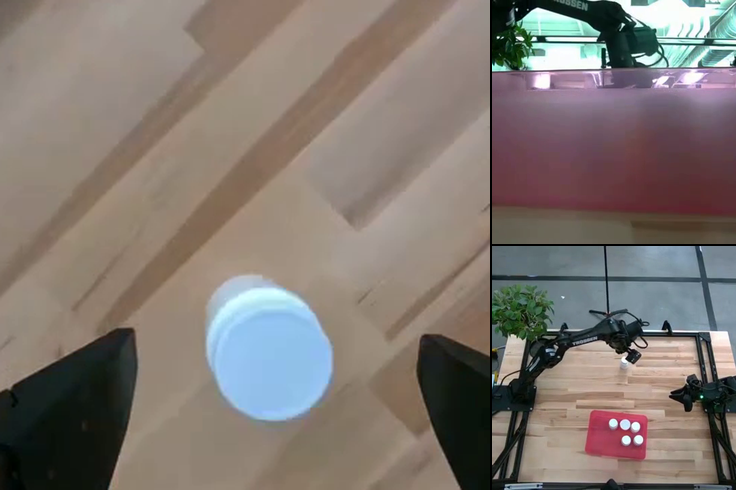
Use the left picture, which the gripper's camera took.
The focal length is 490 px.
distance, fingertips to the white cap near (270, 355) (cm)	3
